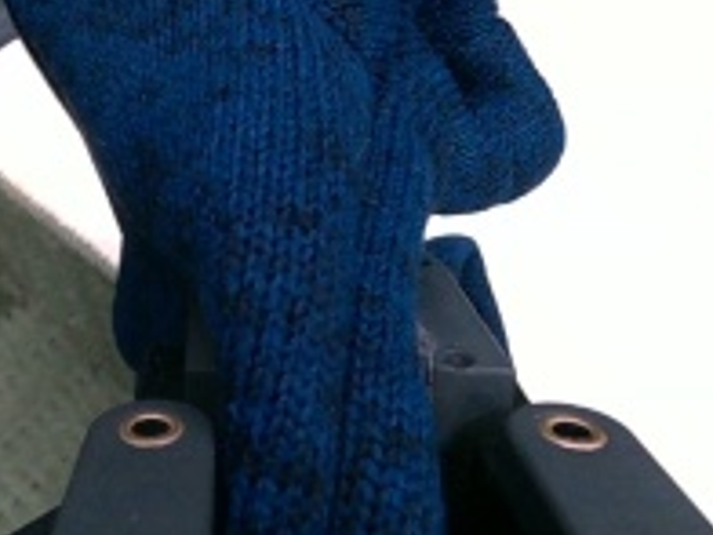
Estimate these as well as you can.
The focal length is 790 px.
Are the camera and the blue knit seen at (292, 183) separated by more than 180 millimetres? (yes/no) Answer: no
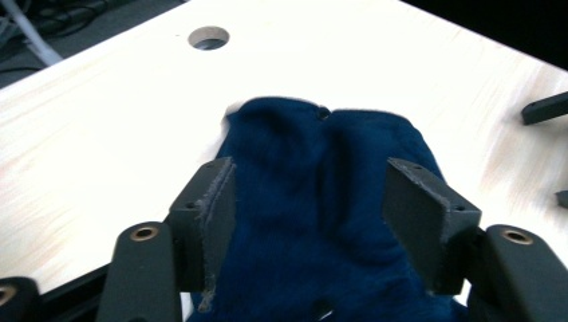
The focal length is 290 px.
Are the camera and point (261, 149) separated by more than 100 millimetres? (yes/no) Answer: yes
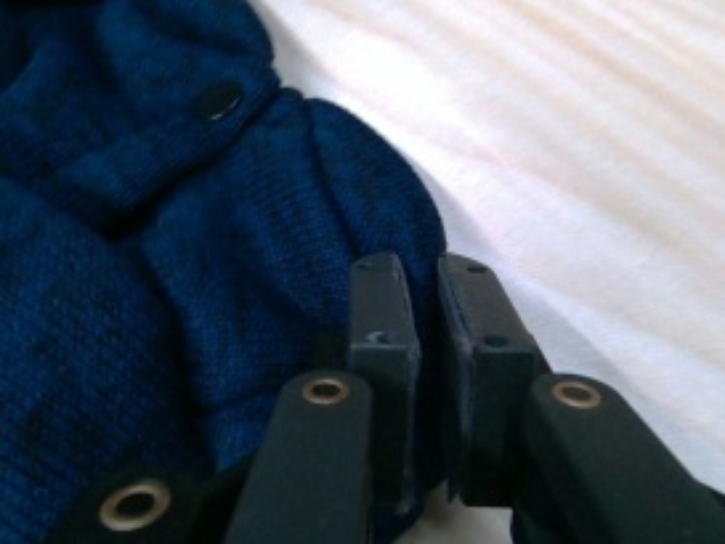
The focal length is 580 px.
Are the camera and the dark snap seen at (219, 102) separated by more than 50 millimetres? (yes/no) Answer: yes
